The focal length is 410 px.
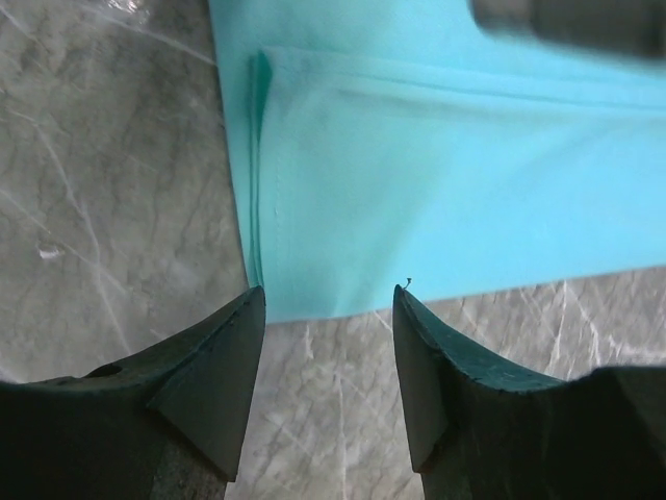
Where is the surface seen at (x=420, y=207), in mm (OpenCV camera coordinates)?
(39, -19, 200)

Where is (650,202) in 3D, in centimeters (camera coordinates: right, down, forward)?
(19.2, -2.8, 25.1)

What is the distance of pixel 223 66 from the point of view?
156mm

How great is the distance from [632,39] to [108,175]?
261 mm

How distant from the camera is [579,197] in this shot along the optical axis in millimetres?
230

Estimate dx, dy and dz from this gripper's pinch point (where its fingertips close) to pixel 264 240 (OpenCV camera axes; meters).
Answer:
(-0.028, -0.022, 0.030)

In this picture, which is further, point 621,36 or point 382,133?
point 621,36

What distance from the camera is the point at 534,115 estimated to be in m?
0.207

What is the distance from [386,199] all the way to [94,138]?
0.122 meters

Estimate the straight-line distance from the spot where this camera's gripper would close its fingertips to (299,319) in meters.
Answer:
0.051

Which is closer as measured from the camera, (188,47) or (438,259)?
(188,47)

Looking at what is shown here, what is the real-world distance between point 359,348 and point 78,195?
0.142m

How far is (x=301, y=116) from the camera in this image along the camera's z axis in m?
0.171

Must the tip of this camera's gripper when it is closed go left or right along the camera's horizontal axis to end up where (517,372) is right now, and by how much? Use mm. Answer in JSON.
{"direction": "right", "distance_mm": 38}

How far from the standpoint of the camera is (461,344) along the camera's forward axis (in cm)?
9.3

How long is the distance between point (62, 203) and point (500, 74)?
196 millimetres

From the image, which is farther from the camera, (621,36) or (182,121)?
(621,36)

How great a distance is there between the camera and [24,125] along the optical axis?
0.462ft

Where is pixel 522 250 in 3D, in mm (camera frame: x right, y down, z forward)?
(101, 2, 227)

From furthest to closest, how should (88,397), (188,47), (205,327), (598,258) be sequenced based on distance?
1. (598,258)
2. (188,47)
3. (205,327)
4. (88,397)

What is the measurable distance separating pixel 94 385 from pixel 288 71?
0.140 m

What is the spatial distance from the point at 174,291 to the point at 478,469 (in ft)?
0.474

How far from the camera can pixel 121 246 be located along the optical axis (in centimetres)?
16.1

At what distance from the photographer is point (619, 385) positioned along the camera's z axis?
0.033 metres

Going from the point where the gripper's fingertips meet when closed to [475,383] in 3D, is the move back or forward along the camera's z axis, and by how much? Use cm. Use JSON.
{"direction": "back", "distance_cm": 8.6}

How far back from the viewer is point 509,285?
0.231 metres

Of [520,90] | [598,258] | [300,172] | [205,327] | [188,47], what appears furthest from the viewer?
[598,258]
